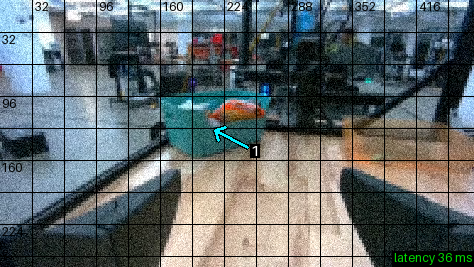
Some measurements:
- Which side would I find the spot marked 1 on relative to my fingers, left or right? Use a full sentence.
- With the gripper as reference, the spot marked 1 sits to the left.
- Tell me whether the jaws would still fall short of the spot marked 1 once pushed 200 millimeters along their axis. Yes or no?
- yes
